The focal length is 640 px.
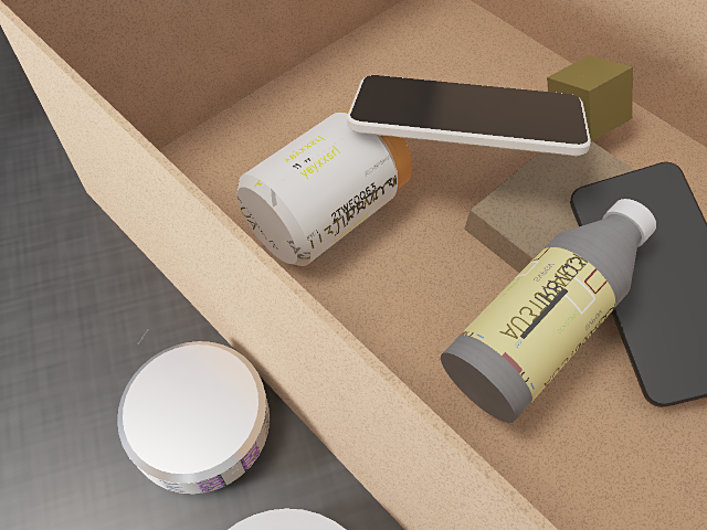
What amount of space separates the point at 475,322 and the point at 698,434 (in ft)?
0.54

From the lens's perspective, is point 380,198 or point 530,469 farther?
point 380,198

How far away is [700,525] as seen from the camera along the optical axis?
377 millimetres

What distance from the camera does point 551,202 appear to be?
0.47m

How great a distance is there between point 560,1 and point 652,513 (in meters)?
0.41

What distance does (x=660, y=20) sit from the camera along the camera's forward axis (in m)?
0.50

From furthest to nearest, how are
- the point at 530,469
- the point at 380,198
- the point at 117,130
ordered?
the point at 380,198 → the point at 530,469 → the point at 117,130

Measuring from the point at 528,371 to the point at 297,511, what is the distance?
0.15m

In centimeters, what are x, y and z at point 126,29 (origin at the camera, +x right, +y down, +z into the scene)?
(-14.8, -15.3, 41.9)

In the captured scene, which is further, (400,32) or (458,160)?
(400,32)

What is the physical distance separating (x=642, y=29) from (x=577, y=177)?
142 millimetres

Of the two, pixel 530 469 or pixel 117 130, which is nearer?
pixel 117 130

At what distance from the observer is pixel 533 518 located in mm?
216

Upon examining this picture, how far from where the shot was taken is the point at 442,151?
1.712 ft

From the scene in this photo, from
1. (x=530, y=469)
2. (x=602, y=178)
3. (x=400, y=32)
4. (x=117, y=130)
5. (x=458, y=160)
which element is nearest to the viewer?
(x=117, y=130)

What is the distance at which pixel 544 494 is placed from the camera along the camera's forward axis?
383mm

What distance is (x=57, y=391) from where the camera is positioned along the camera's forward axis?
40.9 cm

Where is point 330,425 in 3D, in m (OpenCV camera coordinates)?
(-0.012, 0.088, 0.353)

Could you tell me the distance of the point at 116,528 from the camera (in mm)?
368

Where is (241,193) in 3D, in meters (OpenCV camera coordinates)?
(-0.075, -0.048, 0.431)

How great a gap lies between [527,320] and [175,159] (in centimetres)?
30.2

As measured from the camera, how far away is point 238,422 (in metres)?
0.37

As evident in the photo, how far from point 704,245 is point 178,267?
342 mm
